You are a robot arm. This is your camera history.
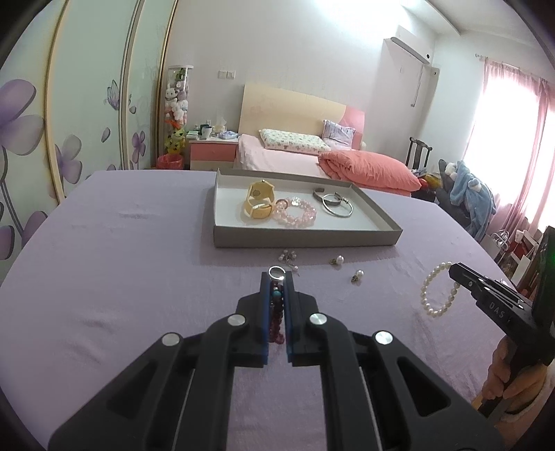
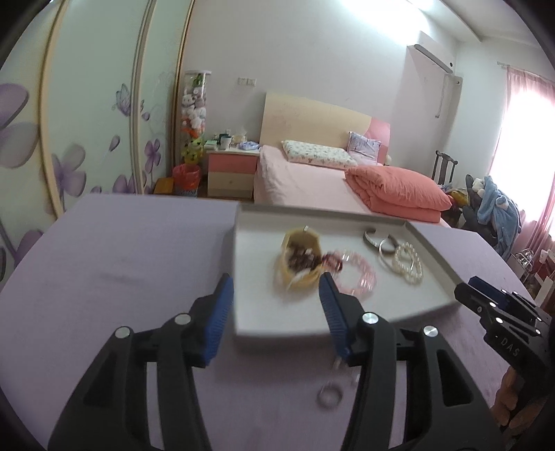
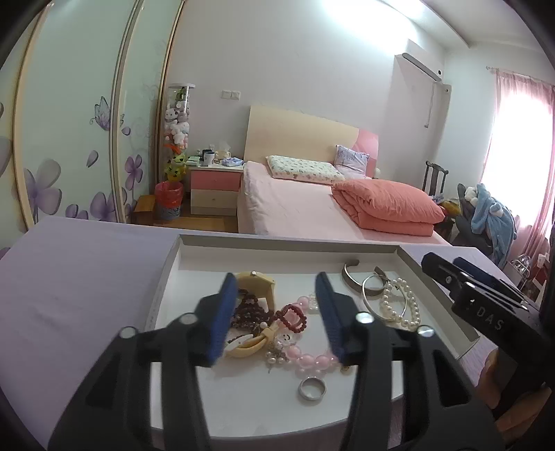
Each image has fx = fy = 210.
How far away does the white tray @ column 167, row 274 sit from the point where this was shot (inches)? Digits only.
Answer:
7.3
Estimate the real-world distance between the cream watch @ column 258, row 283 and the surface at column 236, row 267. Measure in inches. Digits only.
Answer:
2.6
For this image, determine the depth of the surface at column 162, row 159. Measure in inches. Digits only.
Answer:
69.3
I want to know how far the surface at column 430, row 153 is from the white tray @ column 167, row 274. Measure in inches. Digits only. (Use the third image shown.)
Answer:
136.5
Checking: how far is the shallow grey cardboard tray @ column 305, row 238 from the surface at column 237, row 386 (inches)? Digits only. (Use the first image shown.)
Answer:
8.3
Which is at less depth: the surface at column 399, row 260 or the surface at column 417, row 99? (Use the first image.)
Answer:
surface at column 399, row 260
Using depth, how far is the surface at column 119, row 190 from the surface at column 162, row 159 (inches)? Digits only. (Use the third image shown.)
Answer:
30.4
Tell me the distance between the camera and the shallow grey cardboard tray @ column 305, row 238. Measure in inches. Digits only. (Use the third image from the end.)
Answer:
11.7
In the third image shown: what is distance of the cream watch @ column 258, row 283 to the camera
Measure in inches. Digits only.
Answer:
7.4
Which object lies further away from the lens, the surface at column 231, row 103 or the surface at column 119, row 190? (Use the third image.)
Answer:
surface at column 231, row 103
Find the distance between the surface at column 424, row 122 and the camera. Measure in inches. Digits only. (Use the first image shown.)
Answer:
94.1
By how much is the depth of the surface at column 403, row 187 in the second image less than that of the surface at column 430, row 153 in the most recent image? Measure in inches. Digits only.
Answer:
50.9
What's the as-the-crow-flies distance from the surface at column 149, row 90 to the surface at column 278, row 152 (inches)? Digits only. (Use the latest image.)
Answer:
53.5
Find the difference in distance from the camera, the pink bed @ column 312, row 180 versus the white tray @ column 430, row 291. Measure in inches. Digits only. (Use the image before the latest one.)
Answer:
46.8
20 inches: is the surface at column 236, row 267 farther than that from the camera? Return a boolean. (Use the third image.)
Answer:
false
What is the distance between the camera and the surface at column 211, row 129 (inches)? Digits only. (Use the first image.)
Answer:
72.0
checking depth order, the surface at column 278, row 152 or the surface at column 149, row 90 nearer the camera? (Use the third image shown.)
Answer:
surface at column 149, row 90
